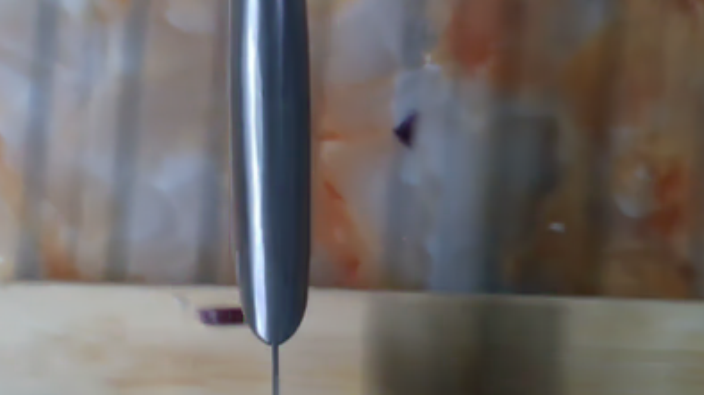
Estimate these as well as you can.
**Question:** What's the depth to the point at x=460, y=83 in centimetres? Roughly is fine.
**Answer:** In this image, the depth of the point at x=460, y=83 is roughly 34 centimeters.

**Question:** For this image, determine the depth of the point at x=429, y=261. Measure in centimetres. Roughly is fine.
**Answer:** Along the camera's viewing axis, the point at x=429, y=261 is 34 centimeters out.

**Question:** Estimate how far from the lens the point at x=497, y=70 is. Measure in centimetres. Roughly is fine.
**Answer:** In this image, the depth of the point at x=497, y=70 is roughly 34 centimeters.

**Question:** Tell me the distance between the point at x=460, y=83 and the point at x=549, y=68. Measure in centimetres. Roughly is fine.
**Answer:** The direct distance between the point at x=460, y=83 and the point at x=549, y=68 works out to 4 centimeters.

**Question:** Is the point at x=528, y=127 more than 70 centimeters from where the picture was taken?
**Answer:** no

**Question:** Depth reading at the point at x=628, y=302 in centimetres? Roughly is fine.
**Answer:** The picture puts the point at x=628, y=302 at a depth of 32 centimeters.

